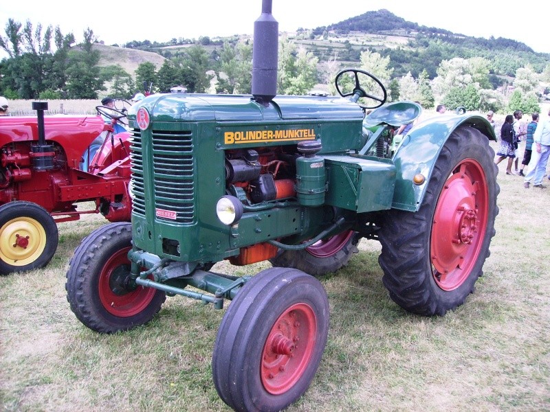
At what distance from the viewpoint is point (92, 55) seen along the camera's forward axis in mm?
37031

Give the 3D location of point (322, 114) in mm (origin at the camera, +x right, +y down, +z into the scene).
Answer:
(316, -615, 3139)

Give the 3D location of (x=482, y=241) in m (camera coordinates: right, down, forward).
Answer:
(1.71, 0.29, 3.84)

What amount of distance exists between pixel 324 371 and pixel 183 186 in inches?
54.0

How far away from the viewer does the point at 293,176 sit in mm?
3033

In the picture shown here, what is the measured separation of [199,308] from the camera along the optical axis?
3586mm

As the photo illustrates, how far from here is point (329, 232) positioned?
3273 mm

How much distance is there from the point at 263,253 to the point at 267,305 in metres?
0.81

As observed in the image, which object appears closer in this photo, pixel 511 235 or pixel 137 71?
pixel 511 235

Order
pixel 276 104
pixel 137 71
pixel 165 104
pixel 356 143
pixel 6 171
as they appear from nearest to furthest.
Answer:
pixel 165 104, pixel 276 104, pixel 356 143, pixel 6 171, pixel 137 71

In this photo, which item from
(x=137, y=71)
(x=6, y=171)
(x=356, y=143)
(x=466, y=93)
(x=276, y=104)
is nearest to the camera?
(x=276, y=104)

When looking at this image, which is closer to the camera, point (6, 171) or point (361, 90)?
point (361, 90)

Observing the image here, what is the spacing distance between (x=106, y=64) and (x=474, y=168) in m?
59.8

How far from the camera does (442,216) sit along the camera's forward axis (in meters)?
3.35

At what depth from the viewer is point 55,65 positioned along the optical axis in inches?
1240

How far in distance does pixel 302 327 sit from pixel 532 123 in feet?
32.8

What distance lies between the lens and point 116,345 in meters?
3.01

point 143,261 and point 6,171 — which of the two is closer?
point 143,261

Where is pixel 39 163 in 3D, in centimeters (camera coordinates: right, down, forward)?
(-245, -45, 487)

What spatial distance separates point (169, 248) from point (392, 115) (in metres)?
2.27

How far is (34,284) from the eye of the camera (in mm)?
4164

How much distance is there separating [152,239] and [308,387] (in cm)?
119

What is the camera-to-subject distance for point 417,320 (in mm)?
3424
